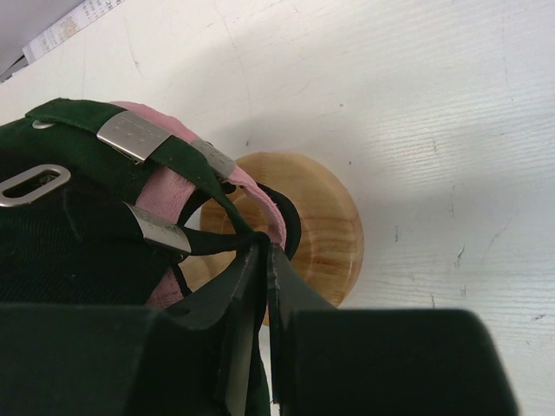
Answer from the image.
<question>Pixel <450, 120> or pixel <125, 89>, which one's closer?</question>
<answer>Pixel <450, 120></answer>
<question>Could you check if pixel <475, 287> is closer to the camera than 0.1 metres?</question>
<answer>No</answer>
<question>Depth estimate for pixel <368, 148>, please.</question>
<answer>Around 0.259 metres</answer>
